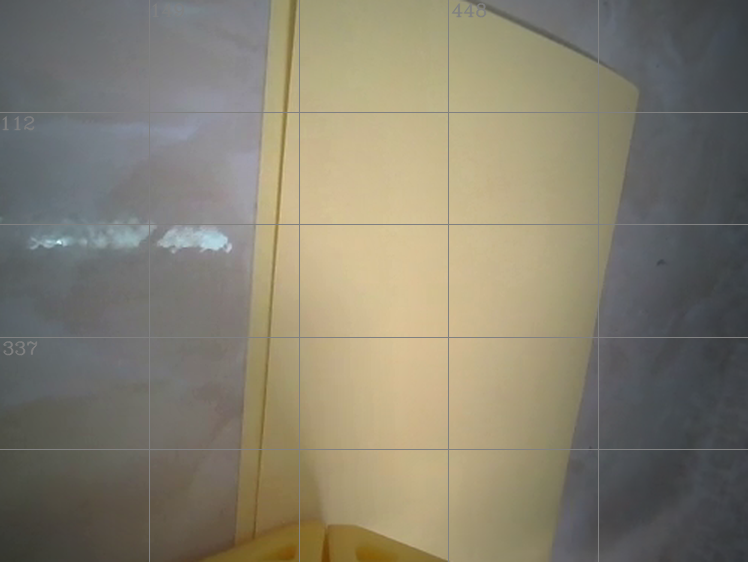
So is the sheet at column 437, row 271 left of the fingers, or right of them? From what I can see, right.
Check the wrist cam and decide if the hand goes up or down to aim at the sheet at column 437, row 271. Go up.
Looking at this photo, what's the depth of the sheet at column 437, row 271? Maybe 99 millimeters.
